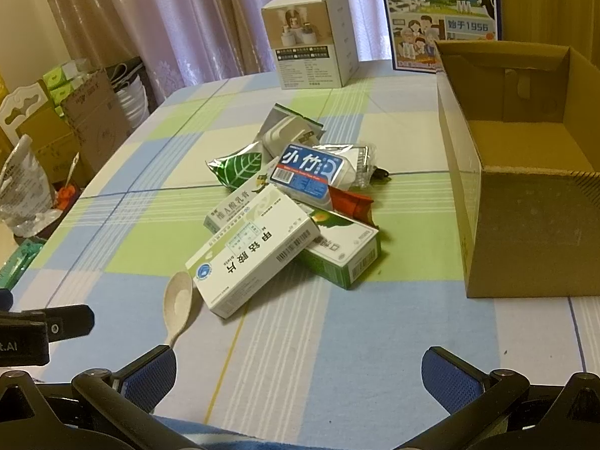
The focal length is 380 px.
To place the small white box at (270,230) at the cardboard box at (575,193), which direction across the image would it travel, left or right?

right

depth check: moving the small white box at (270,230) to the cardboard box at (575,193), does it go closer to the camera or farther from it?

closer

